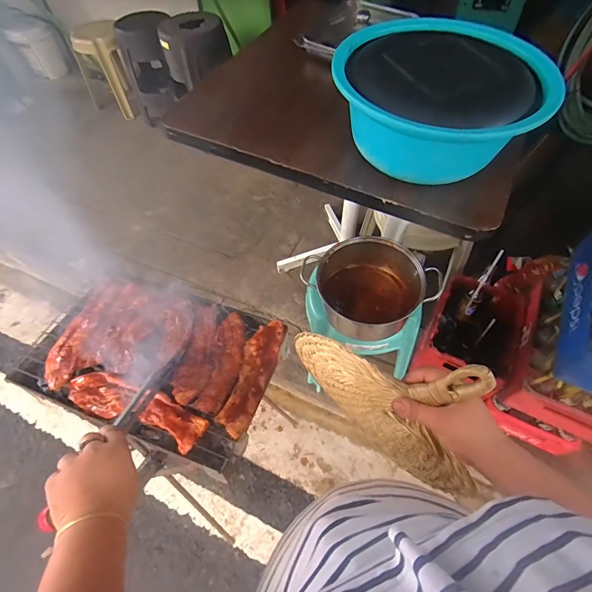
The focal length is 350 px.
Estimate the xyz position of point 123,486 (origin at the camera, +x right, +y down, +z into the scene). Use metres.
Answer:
(-0.202, 0.223, 0.404)

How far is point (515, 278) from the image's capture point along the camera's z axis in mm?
1235

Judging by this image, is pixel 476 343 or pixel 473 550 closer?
pixel 473 550

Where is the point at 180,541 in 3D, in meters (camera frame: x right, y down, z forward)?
(-0.383, 0.816, 1.149)

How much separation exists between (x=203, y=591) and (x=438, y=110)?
1.43m

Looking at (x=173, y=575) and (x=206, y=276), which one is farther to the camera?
(x=206, y=276)

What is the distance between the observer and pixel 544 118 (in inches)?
21.66

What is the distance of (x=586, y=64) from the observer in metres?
1.22

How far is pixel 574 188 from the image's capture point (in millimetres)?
1116

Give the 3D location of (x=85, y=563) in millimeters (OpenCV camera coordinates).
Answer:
(-203, 258, 335)

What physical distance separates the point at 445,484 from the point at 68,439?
1.41 meters

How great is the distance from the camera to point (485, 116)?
0.58m

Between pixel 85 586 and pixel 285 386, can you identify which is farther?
pixel 285 386

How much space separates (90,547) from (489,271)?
1.14 metres

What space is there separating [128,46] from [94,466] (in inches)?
88.21

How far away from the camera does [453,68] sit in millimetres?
616

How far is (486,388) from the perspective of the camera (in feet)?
1.23

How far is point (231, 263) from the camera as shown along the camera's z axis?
1.46 metres

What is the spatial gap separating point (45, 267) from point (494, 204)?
1.92 meters

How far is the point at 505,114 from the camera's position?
597 mm

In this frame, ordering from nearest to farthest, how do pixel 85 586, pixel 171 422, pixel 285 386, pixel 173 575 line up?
pixel 85 586 → pixel 171 422 → pixel 173 575 → pixel 285 386

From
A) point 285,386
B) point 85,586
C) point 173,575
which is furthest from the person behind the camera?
point 285,386

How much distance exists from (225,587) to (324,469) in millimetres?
472
